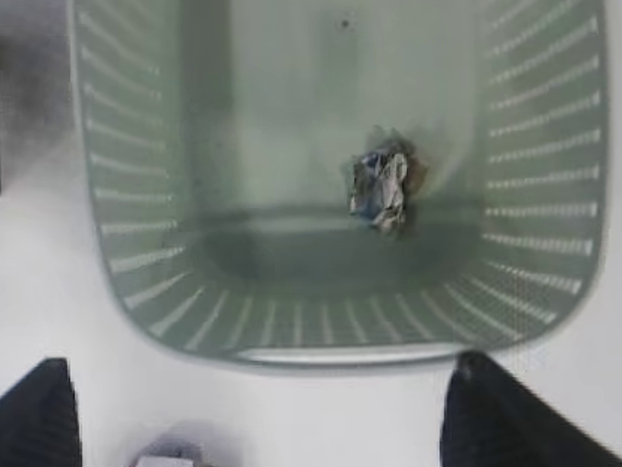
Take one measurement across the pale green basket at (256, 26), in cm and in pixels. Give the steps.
True size ≈ 15.5 cm
Edges: (82, 129), (607, 129)
Size in pixels = 607 − 82 = 525 px
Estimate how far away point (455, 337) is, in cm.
23.0
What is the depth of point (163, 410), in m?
0.305
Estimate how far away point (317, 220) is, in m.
0.303
